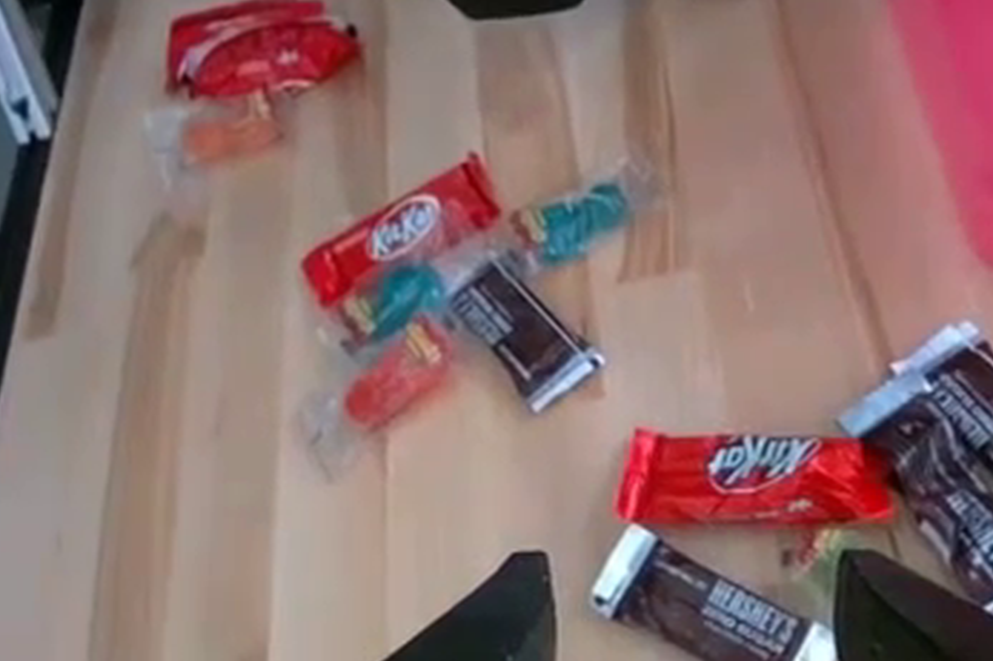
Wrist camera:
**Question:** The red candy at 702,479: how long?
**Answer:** I'd put the red candy at 702,479 at 8.6 cm.

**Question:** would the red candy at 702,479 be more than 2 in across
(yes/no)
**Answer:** No

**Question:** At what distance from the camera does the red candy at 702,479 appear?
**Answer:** The red candy at 702,479 sits about 31.1 cm away.

